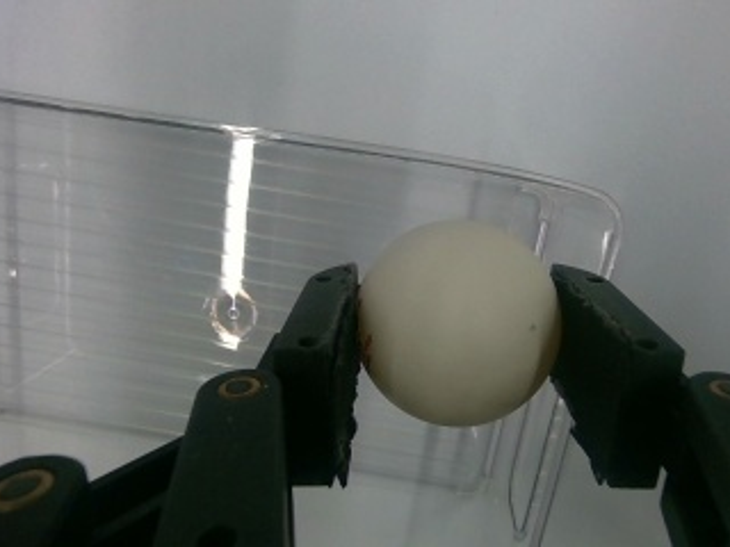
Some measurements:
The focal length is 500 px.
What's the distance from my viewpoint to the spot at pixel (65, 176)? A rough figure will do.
23 cm from the camera.

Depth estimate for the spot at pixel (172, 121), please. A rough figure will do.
22 cm or so.

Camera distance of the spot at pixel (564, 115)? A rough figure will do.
Roughly 20 cm.

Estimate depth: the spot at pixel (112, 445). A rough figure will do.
27 cm from the camera.

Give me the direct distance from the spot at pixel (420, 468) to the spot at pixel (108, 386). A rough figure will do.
My estimate is 16 cm.

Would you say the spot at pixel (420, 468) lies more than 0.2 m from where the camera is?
Yes

